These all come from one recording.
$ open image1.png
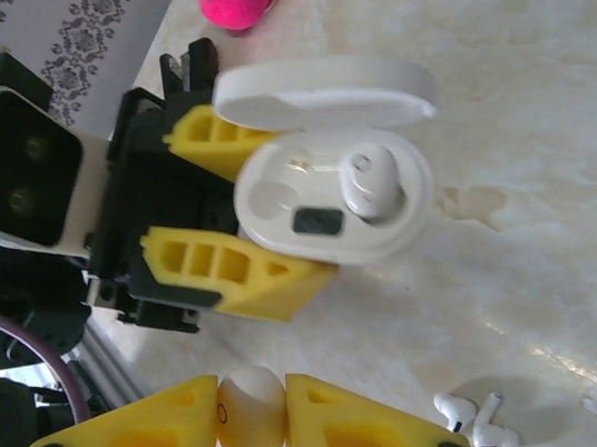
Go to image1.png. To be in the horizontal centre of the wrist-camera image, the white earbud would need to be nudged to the left.
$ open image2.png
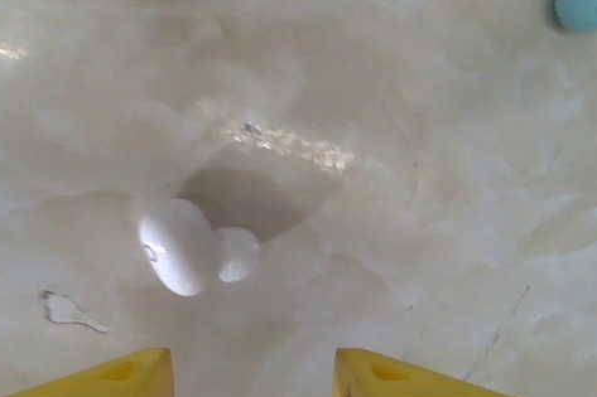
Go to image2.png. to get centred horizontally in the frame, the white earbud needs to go right.
